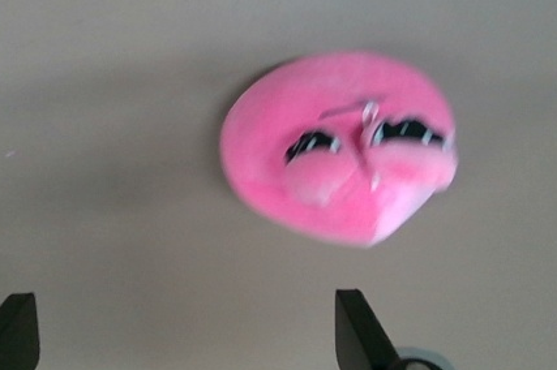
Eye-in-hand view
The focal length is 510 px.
Input: Looking at the wrist camera feed, what's the up/down separation between the plush and the gripper's pointing line, in cm? Return JSON. Use signs: + is down.
Output: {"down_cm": -2.3}
Input: Where does the plush sit laterally compared with the fingertips, in cm? Return JSON. Count left as positive.
Output: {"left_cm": -8.9}
Input: What's the distance from my viewpoint to the plush, in cm? Return JSON.
Output: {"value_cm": 32.8}
